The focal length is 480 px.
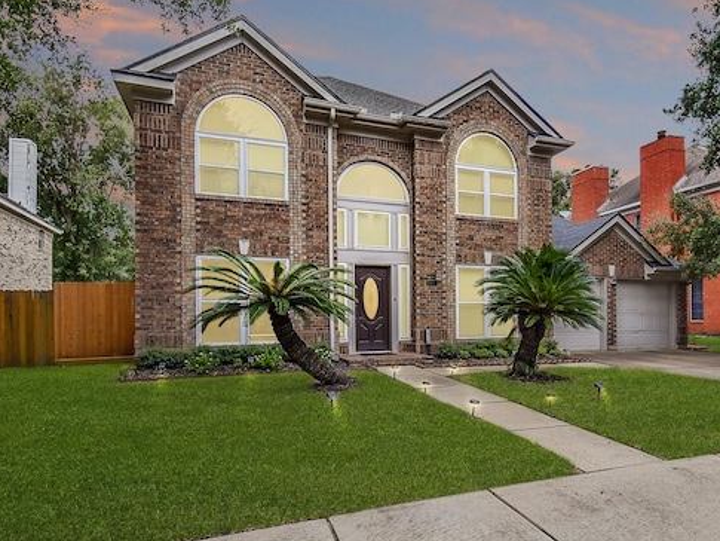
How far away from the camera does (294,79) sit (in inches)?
461

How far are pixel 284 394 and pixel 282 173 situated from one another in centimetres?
591

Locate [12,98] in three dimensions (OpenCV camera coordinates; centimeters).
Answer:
(-448, -221, 666)

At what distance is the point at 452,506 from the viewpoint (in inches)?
136

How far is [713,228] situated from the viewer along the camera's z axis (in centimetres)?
1312

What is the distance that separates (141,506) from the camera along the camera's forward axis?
3.52 m

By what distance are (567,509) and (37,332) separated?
39.3 ft

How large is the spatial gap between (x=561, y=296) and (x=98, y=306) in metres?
10.6

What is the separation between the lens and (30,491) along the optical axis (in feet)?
12.6

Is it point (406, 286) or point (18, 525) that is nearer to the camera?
point (18, 525)

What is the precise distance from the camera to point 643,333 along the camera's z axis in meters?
15.3

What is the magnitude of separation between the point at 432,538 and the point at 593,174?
28936mm

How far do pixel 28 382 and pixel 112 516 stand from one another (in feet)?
22.2

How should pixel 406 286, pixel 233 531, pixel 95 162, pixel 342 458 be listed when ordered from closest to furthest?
pixel 233 531 < pixel 342 458 < pixel 406 286 < pixel 95 162

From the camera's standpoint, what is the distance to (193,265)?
35.3 ft

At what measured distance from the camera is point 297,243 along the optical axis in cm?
1158

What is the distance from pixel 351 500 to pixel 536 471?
5.63ft

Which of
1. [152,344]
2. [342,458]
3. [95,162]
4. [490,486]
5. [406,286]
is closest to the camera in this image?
[490,486]

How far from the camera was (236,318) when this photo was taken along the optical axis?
11014 mm

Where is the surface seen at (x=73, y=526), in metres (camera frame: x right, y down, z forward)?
(-1.87, 1.68, 3.23)

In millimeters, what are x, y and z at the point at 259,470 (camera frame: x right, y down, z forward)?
(-865, 1731, 4182)

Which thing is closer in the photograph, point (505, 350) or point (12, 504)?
point (12, 504)
